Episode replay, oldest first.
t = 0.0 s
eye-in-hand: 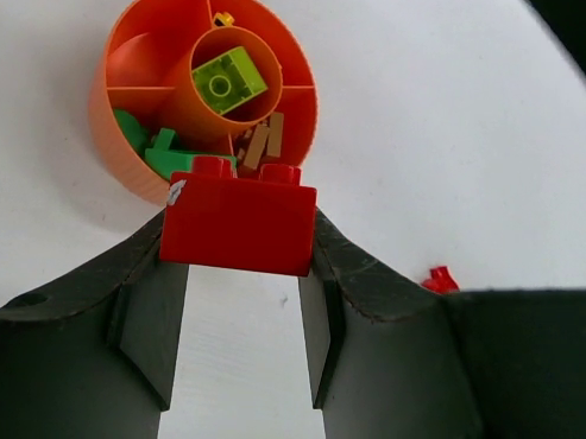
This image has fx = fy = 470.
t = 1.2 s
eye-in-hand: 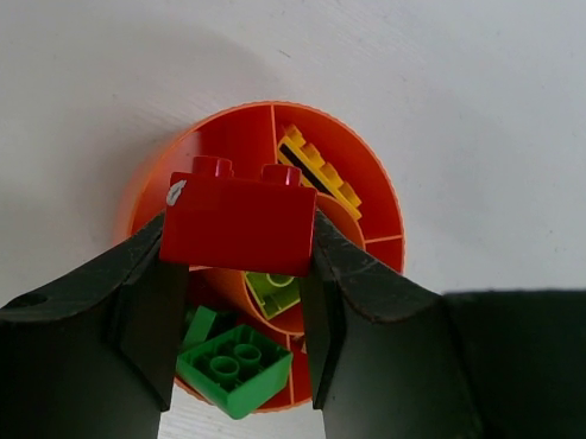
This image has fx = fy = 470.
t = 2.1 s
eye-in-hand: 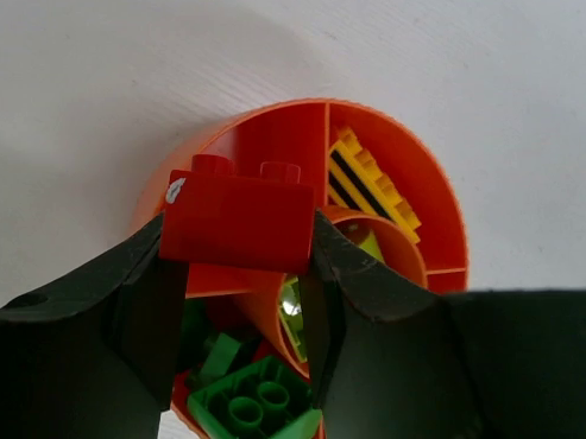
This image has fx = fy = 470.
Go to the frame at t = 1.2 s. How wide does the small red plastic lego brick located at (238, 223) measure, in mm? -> 21 mm
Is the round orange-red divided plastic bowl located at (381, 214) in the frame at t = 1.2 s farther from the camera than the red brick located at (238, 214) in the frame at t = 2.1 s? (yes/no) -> yes
